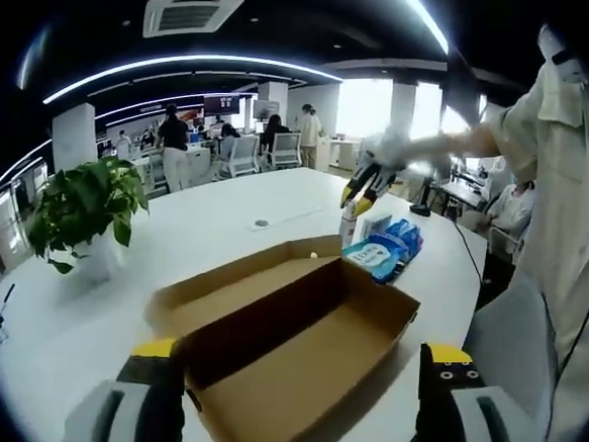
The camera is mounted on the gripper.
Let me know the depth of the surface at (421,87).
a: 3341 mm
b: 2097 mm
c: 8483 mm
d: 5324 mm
a: 3341 mm

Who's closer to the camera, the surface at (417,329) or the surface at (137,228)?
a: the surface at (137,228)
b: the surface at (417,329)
b: the surface at (417,329)

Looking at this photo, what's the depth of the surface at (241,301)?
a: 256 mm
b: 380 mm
a: 256 mm

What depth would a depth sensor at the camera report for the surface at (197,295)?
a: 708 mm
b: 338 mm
b: 338 mm

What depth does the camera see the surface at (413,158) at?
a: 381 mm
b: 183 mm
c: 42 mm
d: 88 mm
a: 381 mm

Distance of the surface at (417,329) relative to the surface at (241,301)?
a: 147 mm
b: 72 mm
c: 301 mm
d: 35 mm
c: 301 mm

